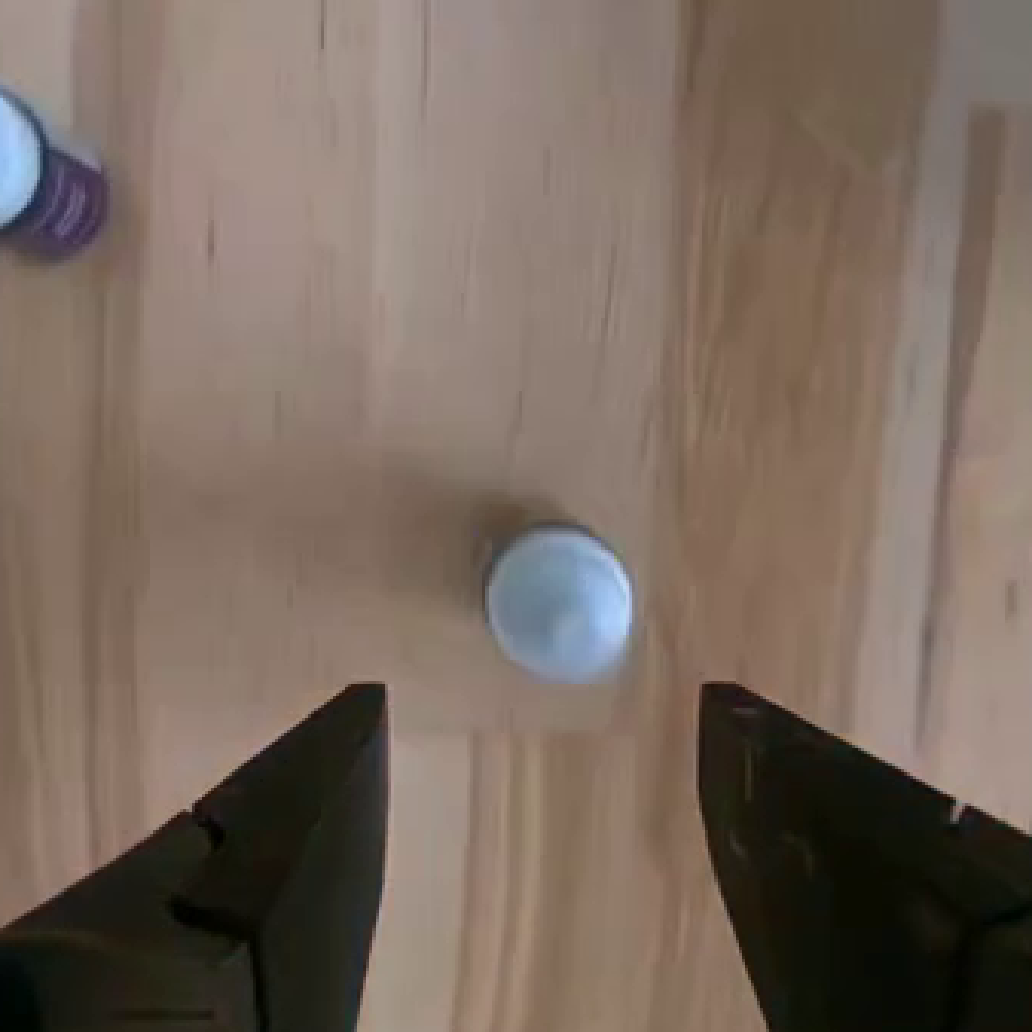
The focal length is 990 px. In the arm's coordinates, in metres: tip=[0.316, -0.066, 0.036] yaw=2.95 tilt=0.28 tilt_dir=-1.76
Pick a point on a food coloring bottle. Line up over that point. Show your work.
Food coloring bottle: at (557, 603)
Going straight down, the gripper lands at: (543, 701)
Offset right in the picture ≈ 0.001 m
Offset up in the picture ≈ 0.012 m
Picture right, in the arm's axes = (cos(yaw), sin(yaw)) = (cos(2.95), sin(2.95)) = (-0.982, 0.190)
Picture up, in the arm's axes = (-sin(yaw), cos(yaw)) = (-0.190, -0.982)
Move = offset right × picture right + offset up × picture up = 0.001 × (-0.982, 0.190) + 0.012 × (-0.190, -0.982) = (-0.003, -0.012) m
Goal = tip + move = (0.316, -0.066) + (-0.003, -0.012) = (0.313, -0.078) m
Distance to move = √((-0.003)² + (-0.012)²) = 0.012 m
Lined up to begin with (within 0.02 m)? 0.012 < 0.02, so yes
